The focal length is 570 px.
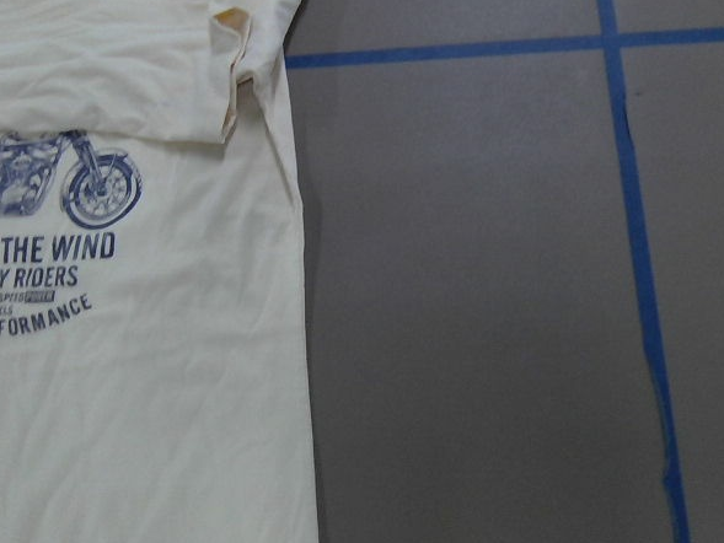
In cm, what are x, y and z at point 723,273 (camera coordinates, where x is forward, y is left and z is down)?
(30.4, -19.5, 0.1)

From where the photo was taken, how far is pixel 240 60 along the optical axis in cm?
35.7

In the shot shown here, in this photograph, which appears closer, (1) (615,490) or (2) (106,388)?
(1) (615,490)

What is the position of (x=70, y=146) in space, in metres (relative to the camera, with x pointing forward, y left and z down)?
(0.362, 0.185, -0.080)

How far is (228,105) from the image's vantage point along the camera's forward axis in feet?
1.176

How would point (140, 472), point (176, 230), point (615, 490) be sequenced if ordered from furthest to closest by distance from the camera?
point (176, 230) > point (140, 472) > point (615, 490)

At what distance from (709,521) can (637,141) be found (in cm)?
20.4

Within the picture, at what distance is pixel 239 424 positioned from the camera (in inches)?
12.11

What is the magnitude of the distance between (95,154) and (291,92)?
0.130 meters

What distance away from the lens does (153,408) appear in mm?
314

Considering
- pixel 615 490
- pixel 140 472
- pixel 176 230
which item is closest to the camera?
pixel 615 490

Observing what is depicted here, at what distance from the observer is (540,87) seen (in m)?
0.344

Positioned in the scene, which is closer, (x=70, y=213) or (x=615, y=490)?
(x=615, y=490)

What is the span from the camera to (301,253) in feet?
1.087

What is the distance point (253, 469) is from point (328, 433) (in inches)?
1.72

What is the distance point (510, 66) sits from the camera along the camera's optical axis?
0.349 meters

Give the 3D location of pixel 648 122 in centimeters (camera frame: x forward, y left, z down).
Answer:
(33.1, -16.7, -8.7)

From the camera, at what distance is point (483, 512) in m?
0.286

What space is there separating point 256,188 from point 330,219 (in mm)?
50

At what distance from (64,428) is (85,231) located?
11.5 cm

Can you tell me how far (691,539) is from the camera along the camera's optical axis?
273mm

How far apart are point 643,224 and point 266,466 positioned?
24.5 cm

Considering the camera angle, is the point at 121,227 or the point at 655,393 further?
the point at 121,227
